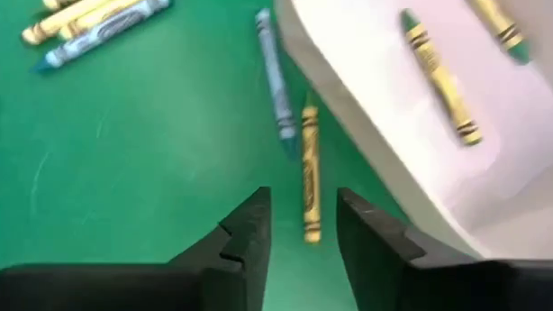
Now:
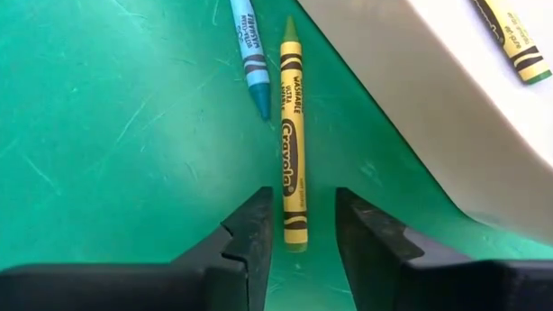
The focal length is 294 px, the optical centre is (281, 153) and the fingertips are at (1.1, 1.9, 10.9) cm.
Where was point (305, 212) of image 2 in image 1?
[319, 221]
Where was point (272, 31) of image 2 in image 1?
[296, 101]
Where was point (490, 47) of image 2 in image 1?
[442, 121]
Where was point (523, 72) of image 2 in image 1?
[464, 138]
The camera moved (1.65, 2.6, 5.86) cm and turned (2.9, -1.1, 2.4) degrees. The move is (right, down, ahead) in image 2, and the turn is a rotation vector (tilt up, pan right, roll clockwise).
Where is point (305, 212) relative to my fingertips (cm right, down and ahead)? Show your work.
Match in image 1: (319, 221)
Lens distortion: small, but there's too little parallax to triangulate reliably
Estimated depth ≈ 10.6 cm
Right of the camera = (x − centre x) × depth / focal length = (305 − 281) × 10.6 / 294 = 0.9 cm
Down from the camera = (y − centre y) × depth / focal length = (212 − 153) × 10.6 / 294 = 2.1 cm
Offset = (right, down, depth) − fingertips = (0.9, 2.1, 10.6) − (1.1, 1.9, 10.9) = (-0.2, 0.2, -0.3) cm
Would closing now pinch that exact spot? yes
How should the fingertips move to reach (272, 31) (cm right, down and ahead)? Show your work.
Match in image 1: (296, 101)
Lens distortion: small
Without the rotation = (296, 101) rotated by (-2.9, 1.1, -2.4) degrees = (300, 115)
Shift in y = 115 − 31 = 84 px
Pixels from centre = 115 − 153 = -38 px
Depth = (focal length × move down − pixels from centre × move ahead) / shift = (294 × 2.6 − (-38) × 5.86) / 84 = (764.4 − (-222.68)) / 84 = 987.08 / 84 = 11.8 cm
Right of the camera = (x − centre x) × depth / focal length = (272 − 281) × 11.8 / 294 = -0.4 cm
Down from the camera = (y − centre y) × depth / focal length = (31 − 153) × 11.8 / 294 = -4.9 cm
Offset = (right, down, depth) − fingertips = (-0.4, -4.9, 11.8) − (1.1, 1.9, 10.9) = (-1.5, -6.8, 0.9) cm
Would closing now pinch that exact spot? no
